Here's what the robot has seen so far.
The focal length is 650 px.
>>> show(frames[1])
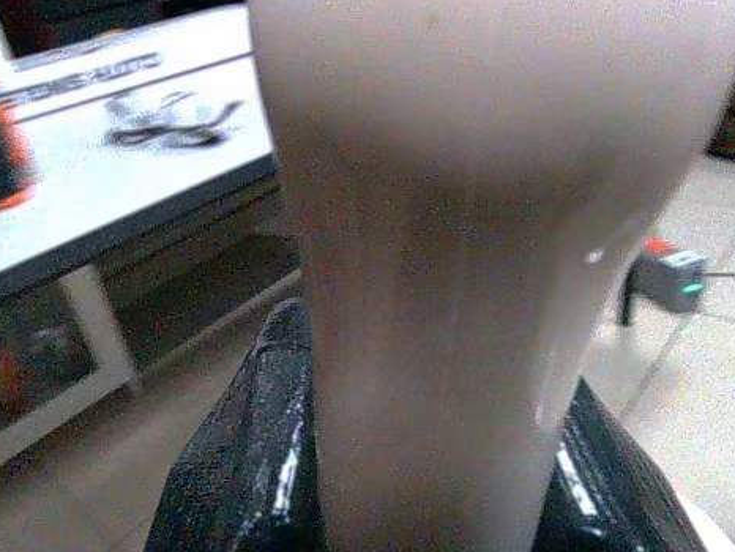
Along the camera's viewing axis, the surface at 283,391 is 0.065m out.
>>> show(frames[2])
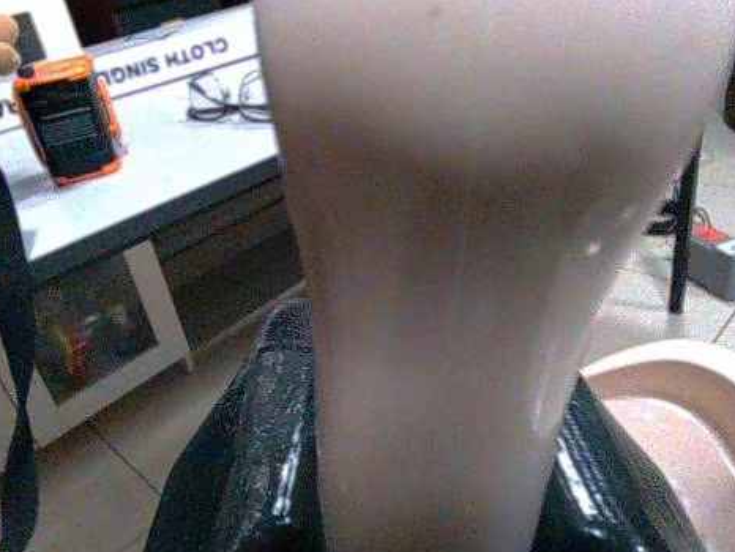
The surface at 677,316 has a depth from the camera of 1.307m.
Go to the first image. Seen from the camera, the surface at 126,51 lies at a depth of 0.777m.
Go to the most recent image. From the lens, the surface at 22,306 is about 0.386m away.
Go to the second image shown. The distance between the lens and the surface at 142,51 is 0.782m.
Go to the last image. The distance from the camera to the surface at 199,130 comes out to 0.585m.
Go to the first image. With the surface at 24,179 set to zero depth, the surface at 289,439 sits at -0.424m.
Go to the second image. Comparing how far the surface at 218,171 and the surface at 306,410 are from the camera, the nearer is the surface at 306,410.
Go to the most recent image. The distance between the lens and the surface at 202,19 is 0.827m.
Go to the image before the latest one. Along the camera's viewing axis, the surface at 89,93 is 0.747m out.
